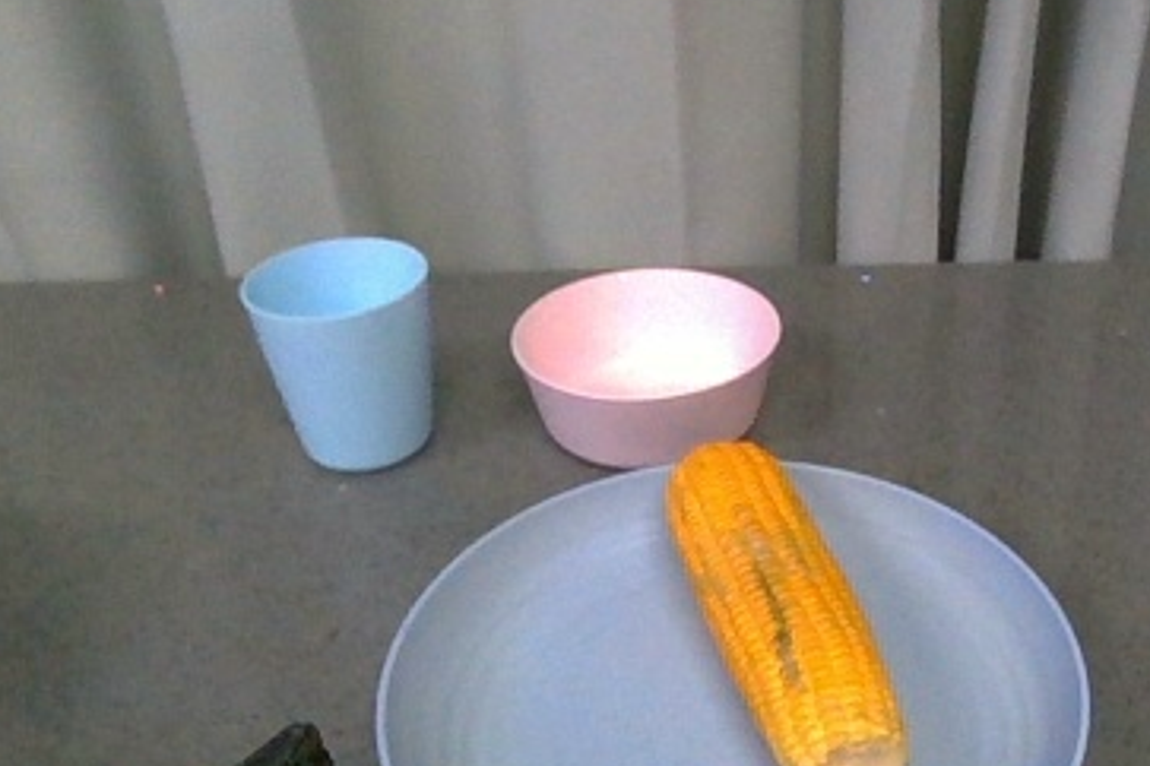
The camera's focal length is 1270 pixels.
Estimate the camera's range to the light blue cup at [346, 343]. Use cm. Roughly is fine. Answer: 50 centimeters
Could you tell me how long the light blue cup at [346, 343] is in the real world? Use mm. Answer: 102 millimeters
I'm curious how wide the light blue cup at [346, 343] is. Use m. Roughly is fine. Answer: 0.06 meters
